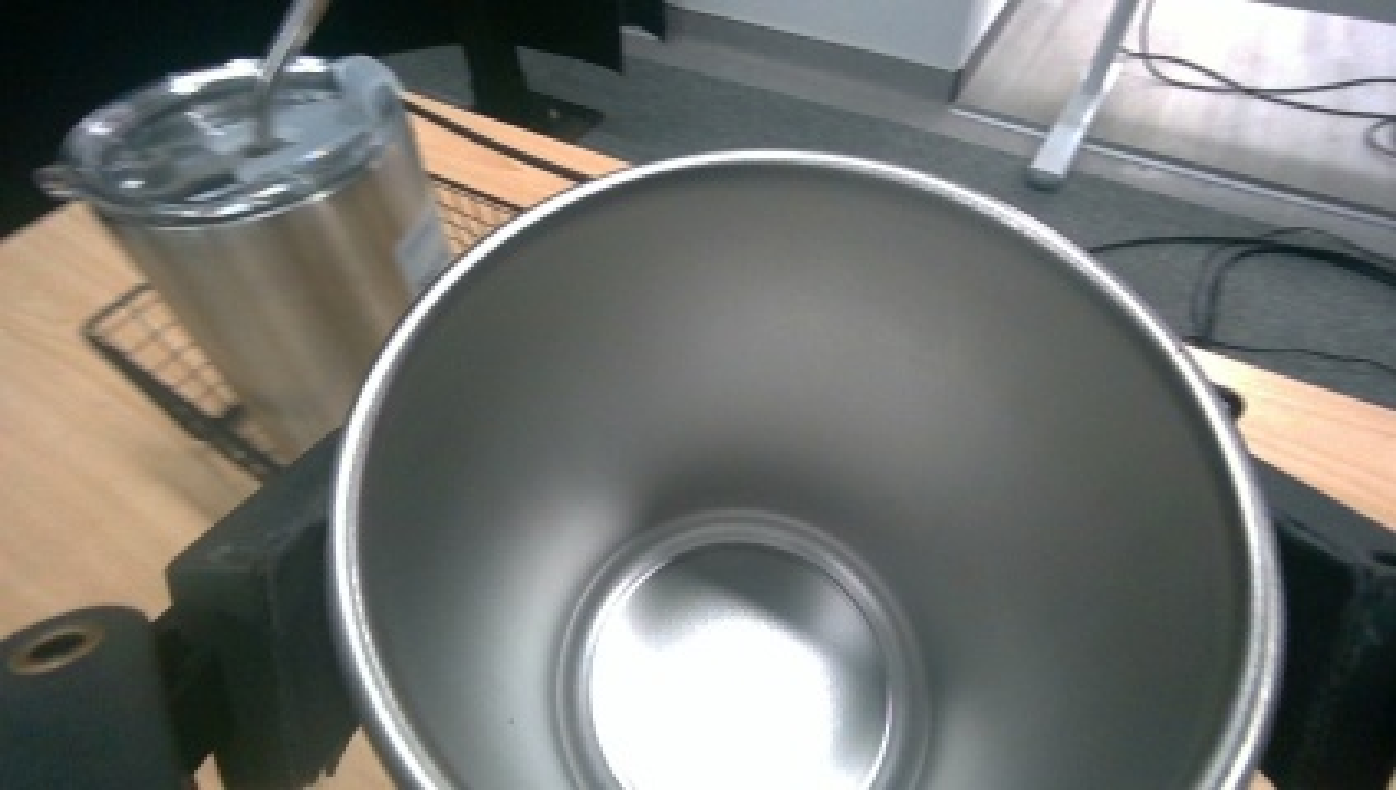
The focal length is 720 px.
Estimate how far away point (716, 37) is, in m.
1.82
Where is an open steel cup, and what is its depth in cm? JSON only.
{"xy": [791, 495], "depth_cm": 10.8}
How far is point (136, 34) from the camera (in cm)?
77.6
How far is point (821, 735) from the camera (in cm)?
9.9
